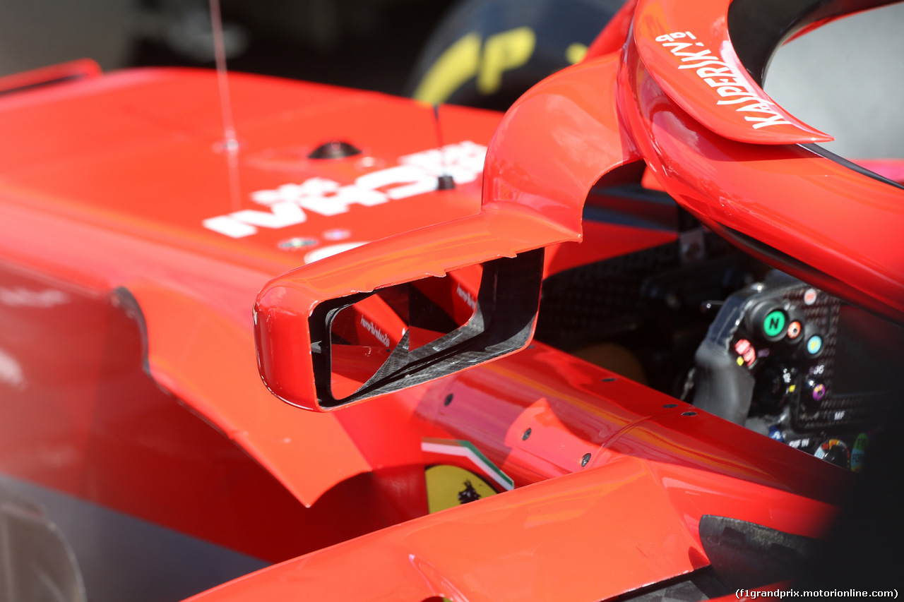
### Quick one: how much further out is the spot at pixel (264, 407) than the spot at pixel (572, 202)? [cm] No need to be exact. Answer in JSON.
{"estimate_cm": 20}

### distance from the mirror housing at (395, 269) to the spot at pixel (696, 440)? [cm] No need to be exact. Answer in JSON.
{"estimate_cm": 24}

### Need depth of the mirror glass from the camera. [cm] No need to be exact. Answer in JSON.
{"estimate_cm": 99}

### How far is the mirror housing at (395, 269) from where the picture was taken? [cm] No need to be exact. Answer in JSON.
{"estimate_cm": 94}

